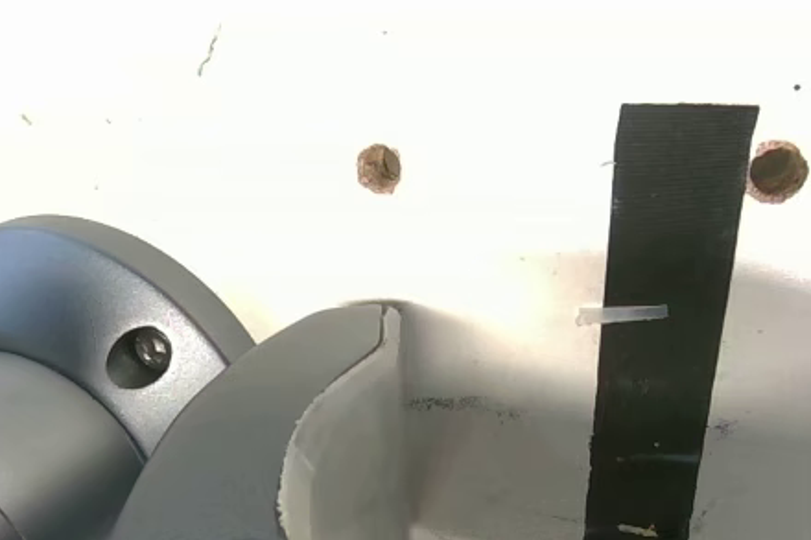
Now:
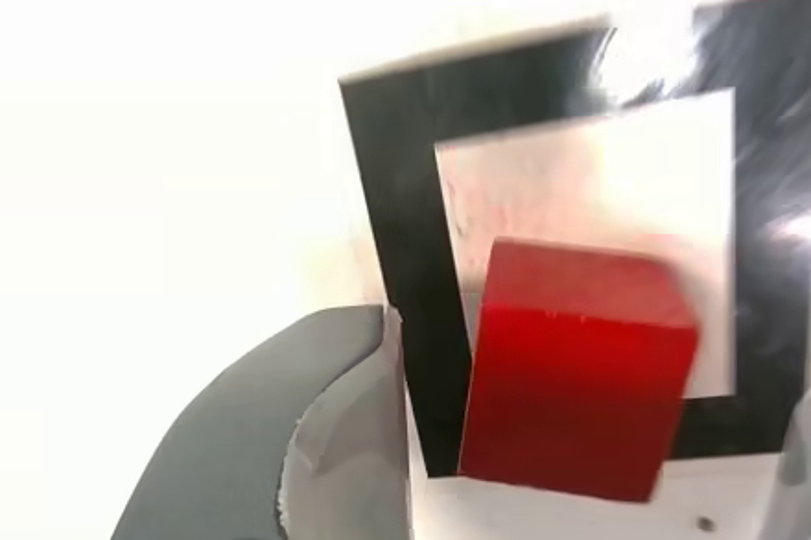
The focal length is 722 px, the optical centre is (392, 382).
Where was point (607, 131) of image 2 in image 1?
out of view
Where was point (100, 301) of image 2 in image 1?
out of view
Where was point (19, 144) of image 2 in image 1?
out of view
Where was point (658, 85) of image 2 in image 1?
out of view
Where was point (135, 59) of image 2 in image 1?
out of view
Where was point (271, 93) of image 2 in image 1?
out of view
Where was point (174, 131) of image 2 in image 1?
out of view
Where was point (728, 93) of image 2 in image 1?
out of view
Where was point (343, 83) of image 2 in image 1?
out of view
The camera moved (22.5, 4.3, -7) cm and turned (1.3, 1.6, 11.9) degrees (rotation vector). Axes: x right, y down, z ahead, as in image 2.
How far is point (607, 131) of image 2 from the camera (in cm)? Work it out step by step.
Match in image 1: out of view, so can't triangulate
Depth by eye: about 15.3 cm
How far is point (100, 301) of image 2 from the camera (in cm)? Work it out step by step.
Match in image 1: out of view, so can't triangulate
Depth by eye: about 19.6 cm
